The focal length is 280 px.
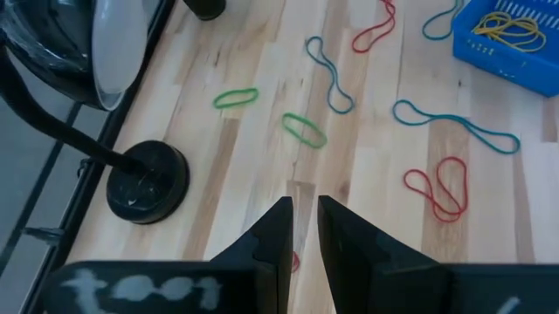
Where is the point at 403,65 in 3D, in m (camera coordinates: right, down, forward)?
(0.174, -0.135, 0.403)

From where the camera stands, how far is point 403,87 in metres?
0.391

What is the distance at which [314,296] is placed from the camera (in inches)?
12.93

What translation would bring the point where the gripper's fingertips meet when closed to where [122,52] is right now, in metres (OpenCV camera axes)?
(-0.135, -0.103, 0.110)

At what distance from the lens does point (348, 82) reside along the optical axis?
16.35 inches

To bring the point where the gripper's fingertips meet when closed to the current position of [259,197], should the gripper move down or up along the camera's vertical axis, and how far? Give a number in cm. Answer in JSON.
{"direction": "down", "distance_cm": 3.2}

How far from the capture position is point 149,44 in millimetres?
537

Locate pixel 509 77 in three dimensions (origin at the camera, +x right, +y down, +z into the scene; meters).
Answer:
(0.285, -0.104, 0.349)

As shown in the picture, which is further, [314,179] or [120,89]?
[314,179]

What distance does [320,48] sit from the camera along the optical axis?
1.476 ft

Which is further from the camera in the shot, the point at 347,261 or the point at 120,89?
the point at 120,89

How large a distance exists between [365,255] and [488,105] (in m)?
0.389

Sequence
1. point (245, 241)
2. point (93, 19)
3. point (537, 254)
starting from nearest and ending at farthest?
point (245, 241), point (93, 19), point (537, 254)

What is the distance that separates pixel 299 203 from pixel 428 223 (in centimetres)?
15.4

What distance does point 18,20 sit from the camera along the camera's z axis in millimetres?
199

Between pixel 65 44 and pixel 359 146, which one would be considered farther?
pixel 359 146

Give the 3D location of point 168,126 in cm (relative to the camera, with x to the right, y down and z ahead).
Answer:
(-18.9, -5.5, 47.0)

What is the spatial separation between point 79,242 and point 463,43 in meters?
0.611

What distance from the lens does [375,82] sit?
405 millimetres

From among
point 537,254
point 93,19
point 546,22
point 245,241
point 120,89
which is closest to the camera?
point 245,241

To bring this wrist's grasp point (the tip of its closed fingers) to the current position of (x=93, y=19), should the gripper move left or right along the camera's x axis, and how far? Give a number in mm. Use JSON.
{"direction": "left", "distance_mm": 134}

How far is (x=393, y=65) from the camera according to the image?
40.7 centimetres

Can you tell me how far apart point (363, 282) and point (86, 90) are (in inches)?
9.21

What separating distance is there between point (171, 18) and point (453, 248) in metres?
0.620

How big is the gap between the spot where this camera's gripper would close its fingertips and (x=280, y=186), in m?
0.277

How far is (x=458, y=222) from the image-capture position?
31.7cm

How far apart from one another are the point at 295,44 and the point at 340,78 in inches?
4.08
